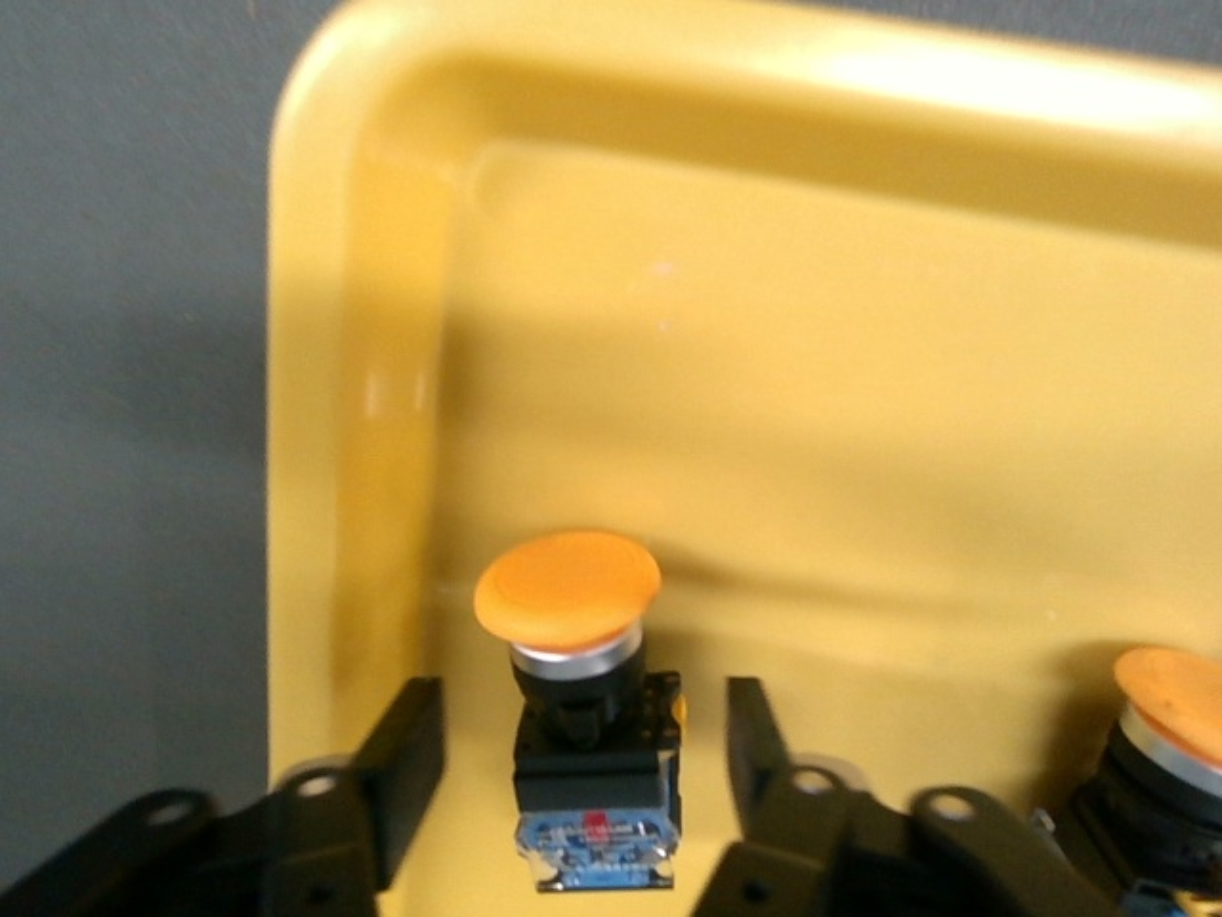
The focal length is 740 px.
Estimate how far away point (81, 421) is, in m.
0.183
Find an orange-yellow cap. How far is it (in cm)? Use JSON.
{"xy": [566, 591], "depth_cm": 15.1}
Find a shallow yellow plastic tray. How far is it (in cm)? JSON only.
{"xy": [812, 300], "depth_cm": 15.7}
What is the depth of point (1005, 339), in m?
0.156
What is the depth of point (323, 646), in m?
0.155
